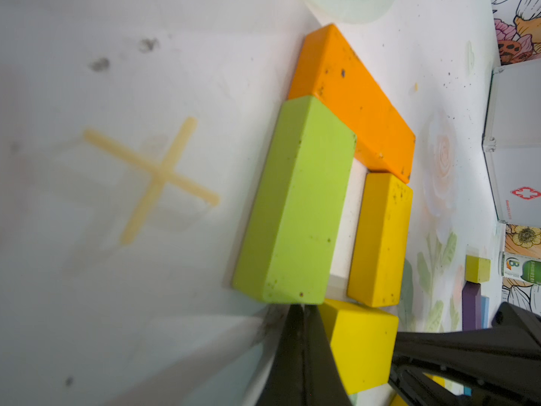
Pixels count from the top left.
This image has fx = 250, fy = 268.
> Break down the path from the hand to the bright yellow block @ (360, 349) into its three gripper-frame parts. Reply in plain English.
0.023 m right, 0.022 m down and 0.001 m forward to reach the bright yellow block @ (360, 349).
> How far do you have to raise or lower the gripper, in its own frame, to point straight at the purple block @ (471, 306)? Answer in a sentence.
The TCP, moving up or down in the end effector's frame to center on the purple block @ (471, 306), needs to go 0.175 m down.
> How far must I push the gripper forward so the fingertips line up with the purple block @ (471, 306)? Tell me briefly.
Roughly 0.135 m ahead of the tips.
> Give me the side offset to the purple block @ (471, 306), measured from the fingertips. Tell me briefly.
For the purple block @ (471, 306): 0.194 m right.
